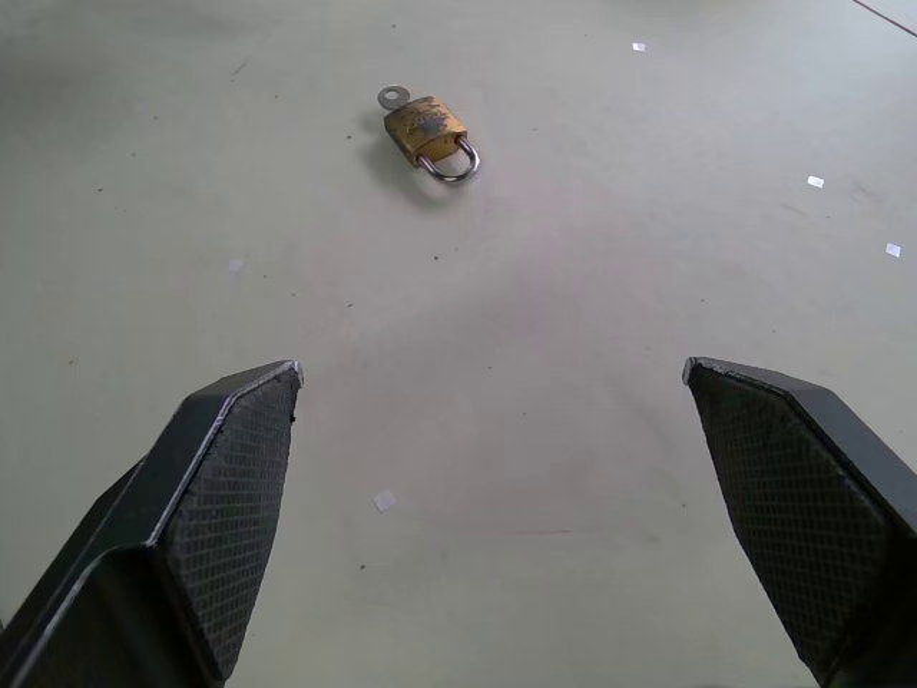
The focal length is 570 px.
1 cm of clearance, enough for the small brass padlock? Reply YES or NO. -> NO
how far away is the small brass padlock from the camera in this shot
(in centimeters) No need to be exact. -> 21 cm
